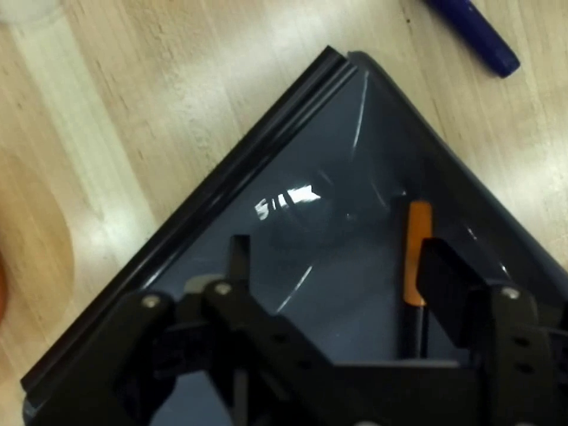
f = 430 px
The spot at pixel (543, 126) appears at a camera distance of eighteen centimetres.
The spot at pixel (212, 270) lies at roughly twenty centimetres from the camera.
Between the spot at pixel (522, 161) and the spot at pixel (6, 367), the object deeper in the scene is the spot at pixel (6, 367).
The real-world distance between the spot at pixel (361, 160) and the spot at pixel (6, 367) is approximately twenty-one centimetres.
The spot at pixel (377, 235) sits nineteen centimetres from the camera.
The direct distance between the spot at pixel (165, 283) and the spot at pixel (522, 161) works out to seventeen centimetres.
